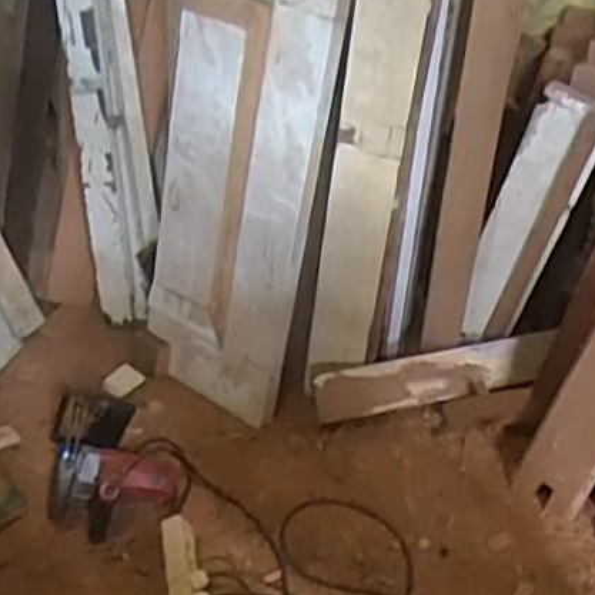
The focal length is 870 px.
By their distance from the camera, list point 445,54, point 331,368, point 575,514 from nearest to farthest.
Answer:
point 445,54 < point 575,514 < point 331,368

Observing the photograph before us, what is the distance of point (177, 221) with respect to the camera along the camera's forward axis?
166.4cm

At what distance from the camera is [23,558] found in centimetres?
141.2

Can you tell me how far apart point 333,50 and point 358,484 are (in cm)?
75.9

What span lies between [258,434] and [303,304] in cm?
28.2

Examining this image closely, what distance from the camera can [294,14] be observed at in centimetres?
133.9

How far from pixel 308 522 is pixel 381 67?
77.7 centimetres

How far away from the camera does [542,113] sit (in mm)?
1524

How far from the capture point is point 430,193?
159.4cm

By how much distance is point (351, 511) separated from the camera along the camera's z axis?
5.083 feet

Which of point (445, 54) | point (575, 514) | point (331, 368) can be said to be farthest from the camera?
point (331, 368)

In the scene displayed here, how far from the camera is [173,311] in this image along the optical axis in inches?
68.43

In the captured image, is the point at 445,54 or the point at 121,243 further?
the point at 121,243

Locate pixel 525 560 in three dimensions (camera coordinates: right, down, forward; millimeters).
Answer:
(387, 444, 1451)

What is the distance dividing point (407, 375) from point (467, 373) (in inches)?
4.68

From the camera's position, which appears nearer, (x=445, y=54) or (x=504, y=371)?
(x=445, y=54)

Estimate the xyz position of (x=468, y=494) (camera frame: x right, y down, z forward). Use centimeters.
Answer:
(31.1, 35.8, 156.6)

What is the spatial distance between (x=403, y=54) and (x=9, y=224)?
0.969 metres

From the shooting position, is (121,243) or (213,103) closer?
(213,103)

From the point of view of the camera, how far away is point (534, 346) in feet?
5.579

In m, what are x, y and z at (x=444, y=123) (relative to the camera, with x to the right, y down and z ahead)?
(0.246, -0.290, 1.486)

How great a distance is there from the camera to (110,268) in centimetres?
183.5

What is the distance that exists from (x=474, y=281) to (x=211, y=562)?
756 millimetres
